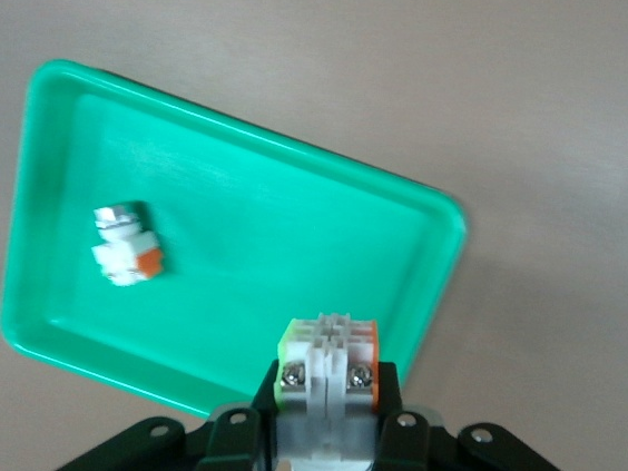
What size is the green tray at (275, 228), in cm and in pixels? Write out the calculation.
Actual size ≈ 33.7 cm
Edges: (16, 195), (421, 340)
Apparent size = √((421 - 16)² + (340 - 195)²) = 430 px
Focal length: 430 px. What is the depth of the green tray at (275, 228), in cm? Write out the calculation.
Depth = focal length × actual size / apparent size = 430 × 33.7 / 430 = 33.7 cm
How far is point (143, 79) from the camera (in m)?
0.33
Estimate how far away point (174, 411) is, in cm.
40.3
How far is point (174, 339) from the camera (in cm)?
38.4
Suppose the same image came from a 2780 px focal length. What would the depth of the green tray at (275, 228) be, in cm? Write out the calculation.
Depth = focal length × actual size / apparent size = 2780 × 33.7 / 430 = 217.9 cm
